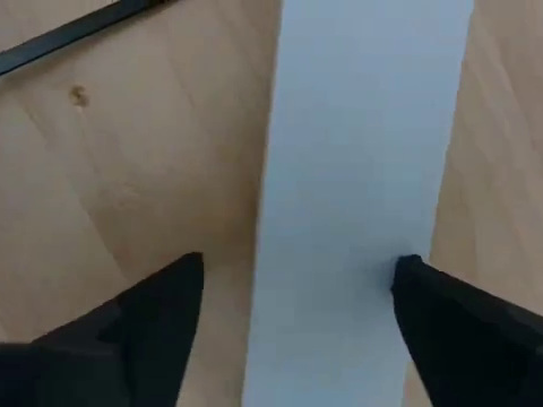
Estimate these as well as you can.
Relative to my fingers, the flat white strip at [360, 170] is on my right.
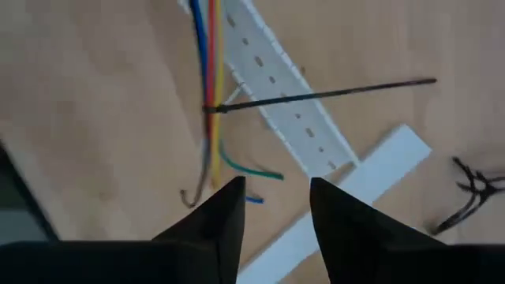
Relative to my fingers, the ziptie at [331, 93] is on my right.
